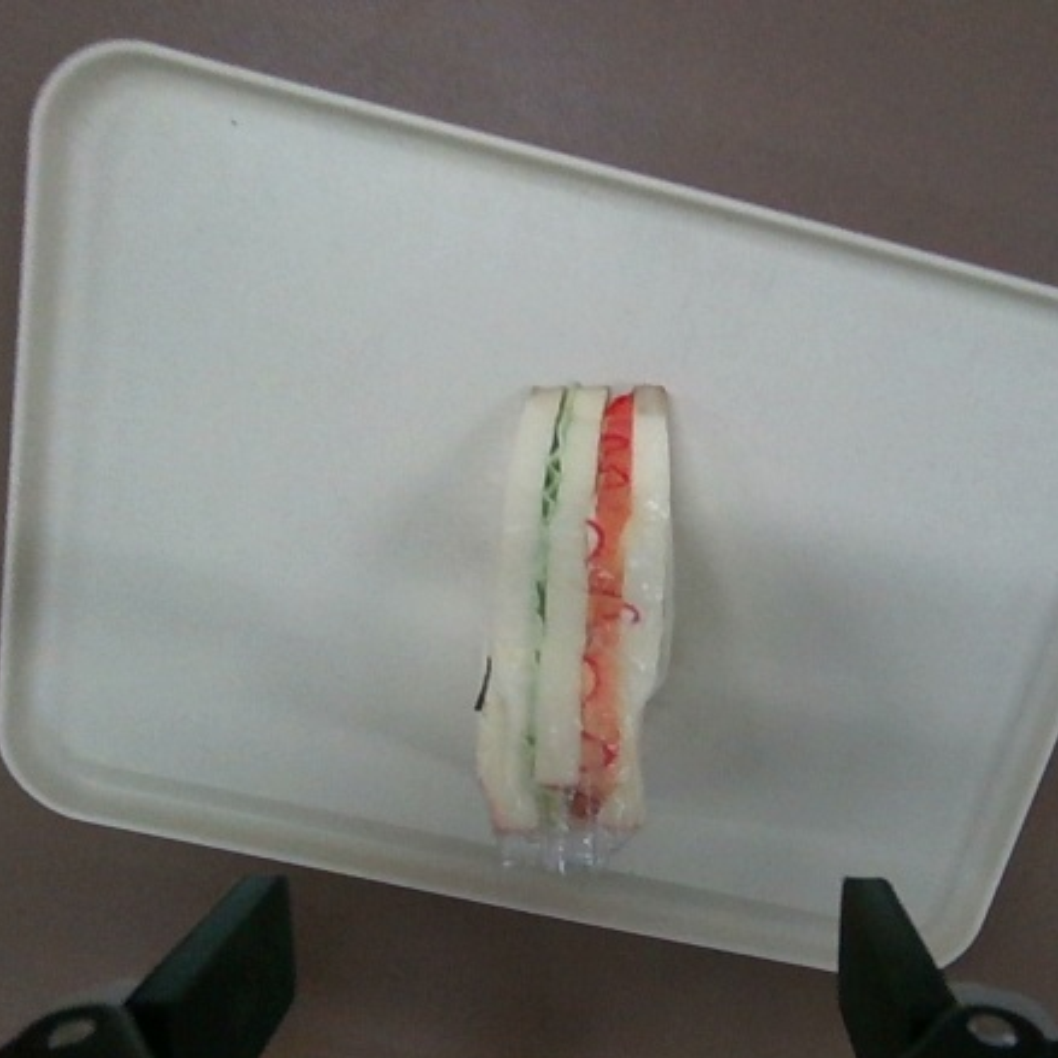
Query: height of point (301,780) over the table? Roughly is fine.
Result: Roughly 0 centimetres.
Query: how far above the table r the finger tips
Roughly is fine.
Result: Roughly 18 centimetres.
